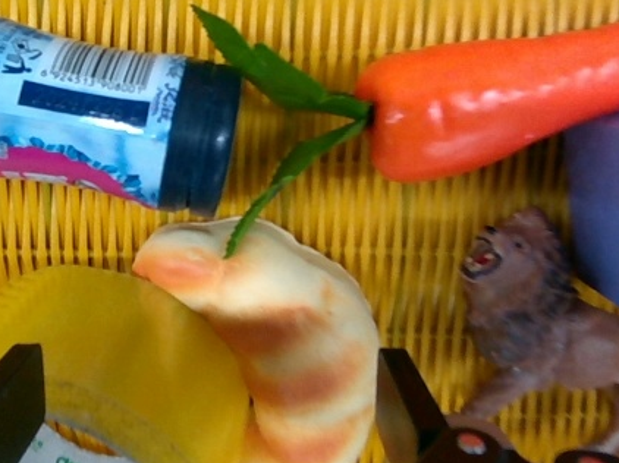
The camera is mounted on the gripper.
Q: In which direction, rightward or leftward from the camera, would a sideways sweep of the carrot toy bring it into contact with the tape?
A: leftward
Q: If I drag the small bottle at pixel 137,126 straight away from the croissant, which way does it move in the image, right or left?
A: left
Q: Someone who gets it wrong says the carrot toy is on which side of the gripper in the camera view, right or left?
A: left
Q: To centre the tape, which direction would be counterproductive to pan, right or left?
A: right
Q: If something is placed just left of the croissant in the picture, is it on the side of the croissant that faces the small bottle at pixel 137,126?
A: yes
